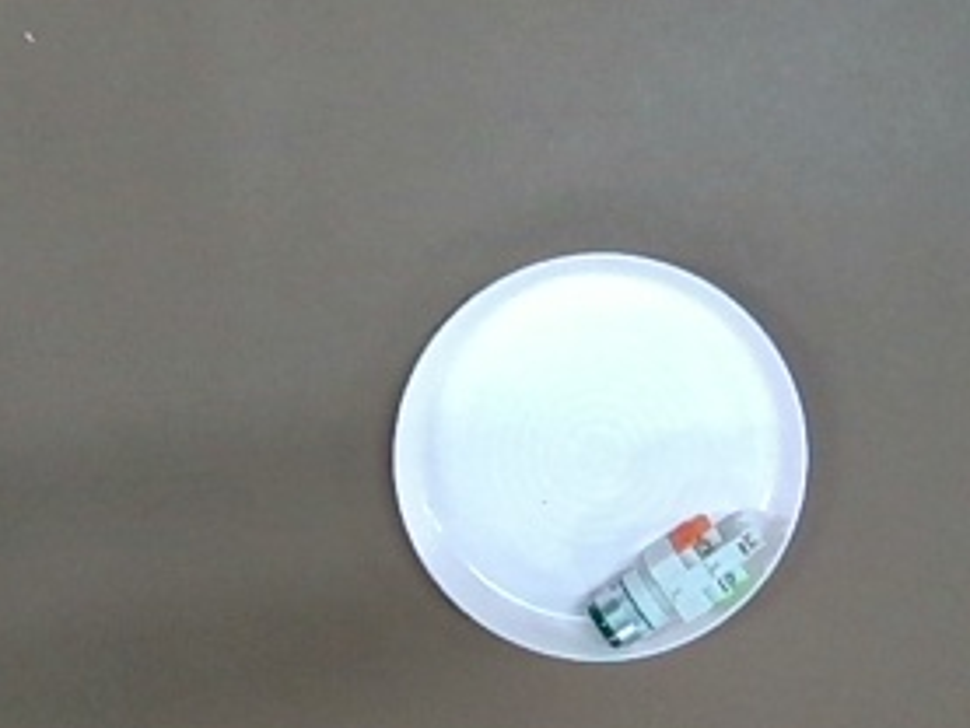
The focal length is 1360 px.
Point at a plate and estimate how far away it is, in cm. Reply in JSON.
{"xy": [597, 404], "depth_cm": 61.8}
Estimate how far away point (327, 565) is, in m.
0.63
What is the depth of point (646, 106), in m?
0.60
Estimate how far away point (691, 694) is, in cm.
63.4
